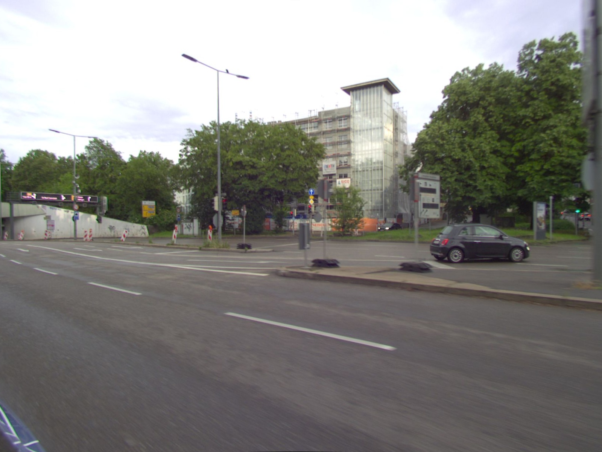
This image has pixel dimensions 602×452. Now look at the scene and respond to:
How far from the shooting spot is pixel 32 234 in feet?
259

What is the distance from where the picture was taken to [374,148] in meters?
59.8

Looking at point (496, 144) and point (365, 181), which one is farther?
point (365, 181)

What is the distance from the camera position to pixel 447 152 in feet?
113

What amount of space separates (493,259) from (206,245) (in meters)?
16.3

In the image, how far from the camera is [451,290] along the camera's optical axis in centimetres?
727

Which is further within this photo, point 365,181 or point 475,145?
point 365,181

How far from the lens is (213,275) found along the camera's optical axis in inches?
441

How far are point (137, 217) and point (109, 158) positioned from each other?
21.8 meters

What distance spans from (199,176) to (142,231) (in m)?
16.8

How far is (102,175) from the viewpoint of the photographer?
6854 centimetres

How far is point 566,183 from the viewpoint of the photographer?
100.0 feet

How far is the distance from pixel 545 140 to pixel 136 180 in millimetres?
52816

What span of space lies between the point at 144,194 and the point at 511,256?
56.2 m

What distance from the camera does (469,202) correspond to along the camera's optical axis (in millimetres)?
33835

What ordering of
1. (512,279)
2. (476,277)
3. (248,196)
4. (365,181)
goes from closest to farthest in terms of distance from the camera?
(512,279)
(476,277)
(248,196)
(365,181)

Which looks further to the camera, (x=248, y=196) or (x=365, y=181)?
(x=365, y=181)

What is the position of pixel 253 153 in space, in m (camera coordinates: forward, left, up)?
(45.47, 5.85, 8.60)

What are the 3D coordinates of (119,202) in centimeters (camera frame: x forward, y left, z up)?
(6623, 3227, 409)

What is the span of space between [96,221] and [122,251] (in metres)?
45.1

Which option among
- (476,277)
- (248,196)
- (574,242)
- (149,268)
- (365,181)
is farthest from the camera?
(365,181)

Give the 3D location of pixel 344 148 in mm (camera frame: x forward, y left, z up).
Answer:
(62349, -7232, 12398)

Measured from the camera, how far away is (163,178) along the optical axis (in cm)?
6014
